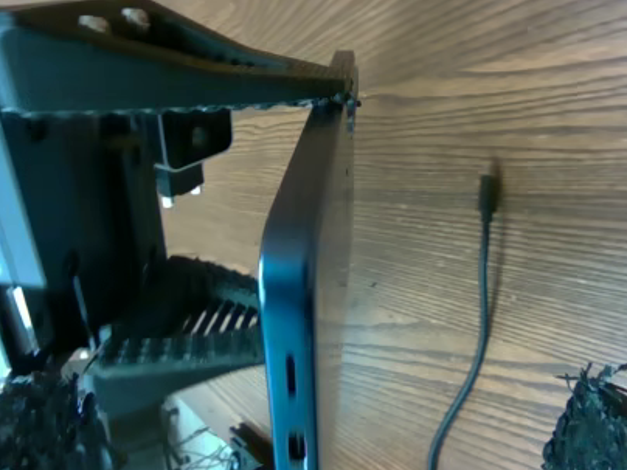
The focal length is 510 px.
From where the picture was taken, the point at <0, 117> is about 111 mm away.
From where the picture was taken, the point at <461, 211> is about 307 mm away.
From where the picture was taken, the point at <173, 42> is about 143 mm away.
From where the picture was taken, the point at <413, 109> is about 328 mm away.
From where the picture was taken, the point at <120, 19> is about 132 mm away.
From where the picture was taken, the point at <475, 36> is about 281 mm away.
